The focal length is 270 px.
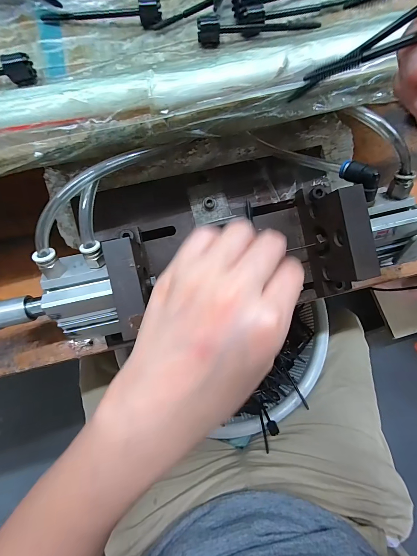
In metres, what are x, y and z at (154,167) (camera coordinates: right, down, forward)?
(-0.054, -0.111, 0.270)

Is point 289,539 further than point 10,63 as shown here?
Yes

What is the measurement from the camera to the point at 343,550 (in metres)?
0.253

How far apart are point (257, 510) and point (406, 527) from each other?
22.0 centimetres

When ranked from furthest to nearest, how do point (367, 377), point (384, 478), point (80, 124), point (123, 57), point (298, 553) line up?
point (367, 377), point (384, 478), point (298, 553), point (123, 57), point (80, 124)

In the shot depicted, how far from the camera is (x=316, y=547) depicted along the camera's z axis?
0.830 ft

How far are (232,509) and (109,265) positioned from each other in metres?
0.298

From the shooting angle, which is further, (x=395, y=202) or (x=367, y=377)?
(x=367, y=377)

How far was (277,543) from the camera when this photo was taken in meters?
0.257

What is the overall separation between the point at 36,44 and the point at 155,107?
0.112 m

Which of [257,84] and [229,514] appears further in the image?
[229,514]

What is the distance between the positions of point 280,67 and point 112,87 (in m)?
0.107

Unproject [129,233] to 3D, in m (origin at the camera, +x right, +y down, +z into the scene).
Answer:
(-0.067, -0.038, 0.231)

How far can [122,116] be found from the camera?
0.173 metres

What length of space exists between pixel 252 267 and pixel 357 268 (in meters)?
0.112

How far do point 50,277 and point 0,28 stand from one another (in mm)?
188

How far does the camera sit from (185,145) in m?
0.271

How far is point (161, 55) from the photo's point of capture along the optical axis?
193mm

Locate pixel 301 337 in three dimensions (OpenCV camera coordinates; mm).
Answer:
(163, 104, 471)

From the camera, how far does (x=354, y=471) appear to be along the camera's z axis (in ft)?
1.162

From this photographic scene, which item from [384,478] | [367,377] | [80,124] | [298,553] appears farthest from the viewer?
[367,377]

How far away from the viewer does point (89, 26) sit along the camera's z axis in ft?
0.669

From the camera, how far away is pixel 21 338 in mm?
278
